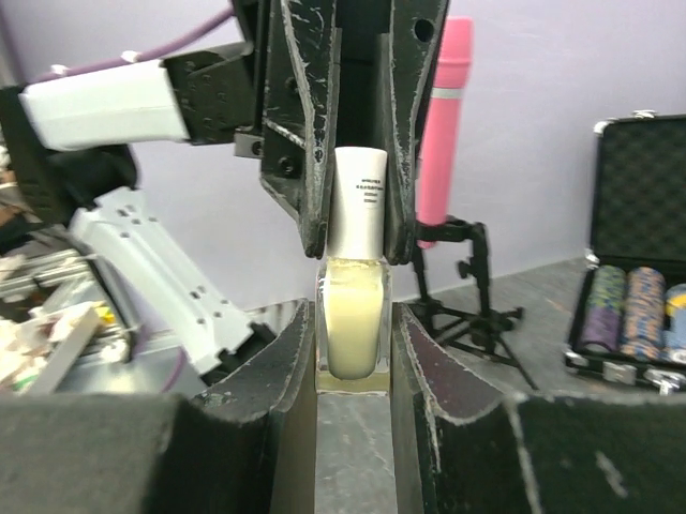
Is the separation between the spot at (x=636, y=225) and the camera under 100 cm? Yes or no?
yes
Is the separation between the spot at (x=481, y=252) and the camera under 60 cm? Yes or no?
yes
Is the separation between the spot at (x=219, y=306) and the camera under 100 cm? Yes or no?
yes
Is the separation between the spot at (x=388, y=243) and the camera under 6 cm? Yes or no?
no
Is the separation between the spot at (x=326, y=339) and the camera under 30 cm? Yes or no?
yes
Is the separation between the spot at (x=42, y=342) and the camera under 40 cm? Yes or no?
no
